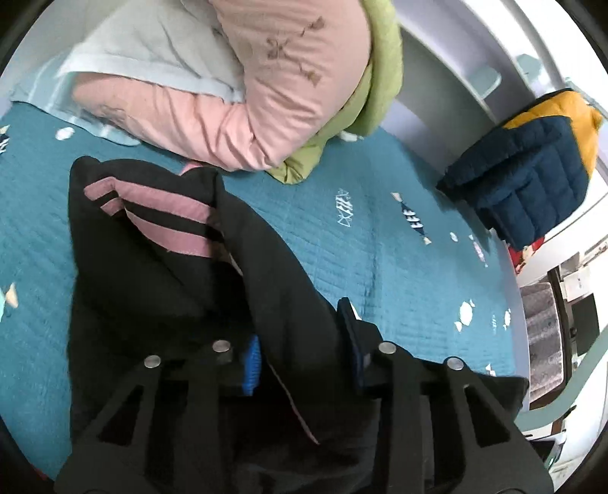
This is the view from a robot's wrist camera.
please estimate depth for the point at (440, 250)
Reply in plain English. Answer: The depth of the point at (440, 250) is 58.5 centimetres.
please estimate depth for the point at (134, 91)
Reply in plain English. Answer: The depth of the point at (134, 91) is 20.4 centimetres.
please estimate depth for the point at (220, 134)
Reply in plain English. Answer: The depth of the point at (220, 134) is 26.2 centimetres.
please estimate depth for the point at (294, 101)
Reply in plain English. Answer: The depth of the point at (294, 101) is 25.0 centimetres.
please estimate depth for the point at (381, 431)
Reply in plain English. Answer: The depth of the point at (381, 431) is 4.6 centimetres.
